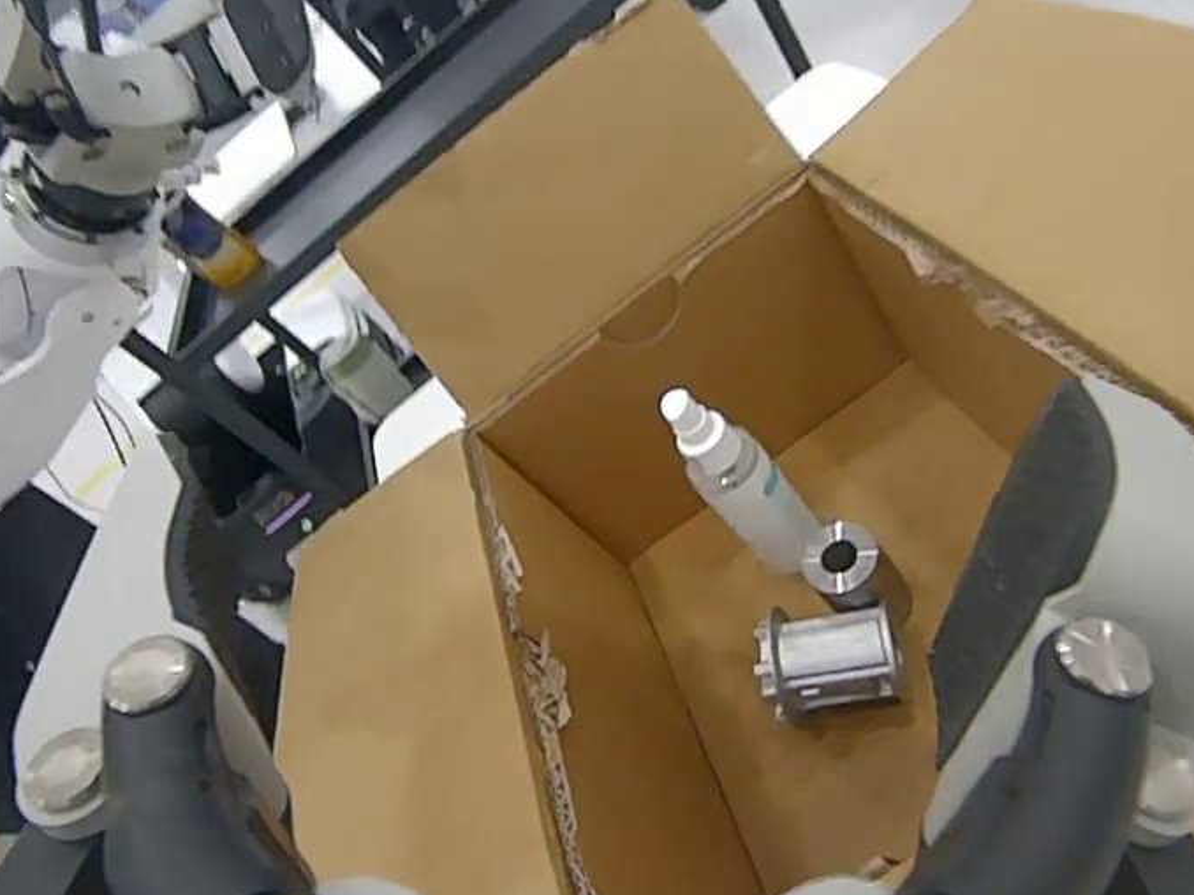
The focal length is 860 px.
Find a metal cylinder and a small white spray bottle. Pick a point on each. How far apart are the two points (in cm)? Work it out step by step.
Metal cylinder: pixel (844, 566), depth ≈ 40.4 cm
Small white spray bottle: pixel (726, 464), depth ≈ 41.4 cm
Difference across the image ≈ 7.2 cm
Depth difference = 41.4 - 40.4 = 1.0 cm
Straight-line distance = sqrt(difference across the image^2 + depth difference^2) = sqrt(7.2^2 + 1.0^2) = 7.3 cm
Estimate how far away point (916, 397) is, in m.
0.499
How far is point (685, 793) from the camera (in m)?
0.377
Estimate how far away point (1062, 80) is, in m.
0.349
